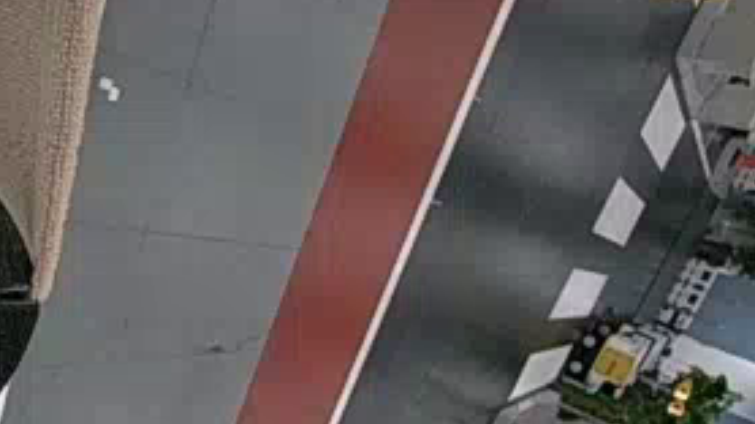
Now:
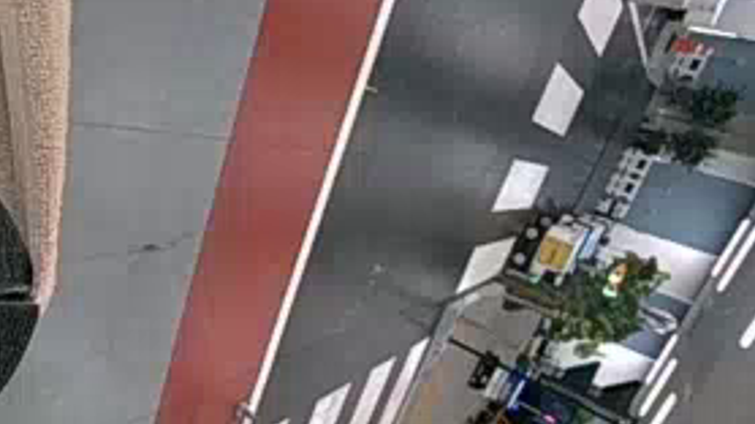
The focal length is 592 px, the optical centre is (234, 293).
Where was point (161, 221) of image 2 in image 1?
[228, 324]
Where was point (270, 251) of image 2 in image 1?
[328, 354]
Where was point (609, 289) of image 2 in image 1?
[674, 407]
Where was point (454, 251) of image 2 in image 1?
[509, 357]
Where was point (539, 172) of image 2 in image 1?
[598, 281]
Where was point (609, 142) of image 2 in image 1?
[671, 253]
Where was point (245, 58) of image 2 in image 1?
[321, 174]
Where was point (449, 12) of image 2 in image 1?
[515, 131]
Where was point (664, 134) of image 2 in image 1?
[729, 247]
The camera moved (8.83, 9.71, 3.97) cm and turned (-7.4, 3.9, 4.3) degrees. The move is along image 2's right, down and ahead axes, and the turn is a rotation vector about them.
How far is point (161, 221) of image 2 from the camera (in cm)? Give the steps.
Same point in image 1: (228, 324)
Lens distortion: small
With the camera's turn undone = (228, 324) rotated by (7.4, -3.9, -4.3) degrees = (187, 249)
Parallax in y = 249 - 221 = 28 px
Pixels from centre = 249 - 293 = -44 px
Depth = (focal length × move down - pixels from centre × move ahead) / parallax = (592 × 9.71 - (-44) × 3.97) / 28 = (5748.32 - (-174.68)) / 28 = 5923 / 28 = 211.5 cm
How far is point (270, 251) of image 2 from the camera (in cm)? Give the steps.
Same point in image 1: (328, 354)
Lens distortion: small
With the camera's turn undone = (328, 354) rotated by (7.4, -3.9, -4.3) degrees = (288, 272)
Parallax in y = 272 - 251 = 21 px
Pixels from centre = 272 - 293 = -21 px
Depth = (focal length × move down - pixels from centre × move ahead) / parallax = (592 × 9.71 - (-21) × 3.97) / 21 = (5748.32 - (-83.37)) / 21 = 5831.69 / 21 = 277.7 cm
